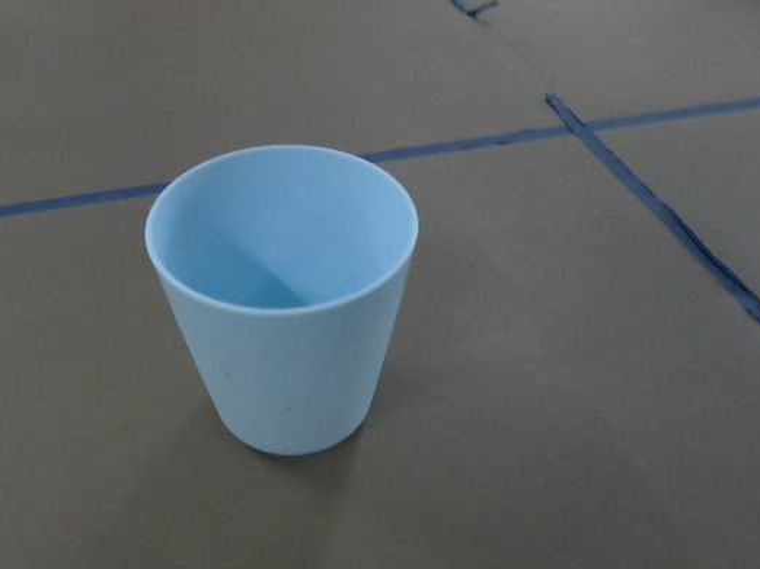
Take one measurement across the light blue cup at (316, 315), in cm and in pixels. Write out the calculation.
True size ≈ 10.1 cm
Opposite edges: (247, 149), (361, 421)
Size in the image = √((361 - 247)² + (421 - 149)²) = 295 px
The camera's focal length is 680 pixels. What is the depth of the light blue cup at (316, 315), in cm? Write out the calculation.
Distance from the camera = focal length × true size / size in the image = 680 × 10.1 / 295 = 23.3 cm
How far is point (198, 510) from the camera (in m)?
0.23
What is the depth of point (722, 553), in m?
0.21
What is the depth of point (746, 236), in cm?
31.9
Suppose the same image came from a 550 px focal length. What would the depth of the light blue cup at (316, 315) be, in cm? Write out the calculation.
Distance from the camera = focal length × true size / size in the image = 550 × 10.1 / 295 = 18.8 cm
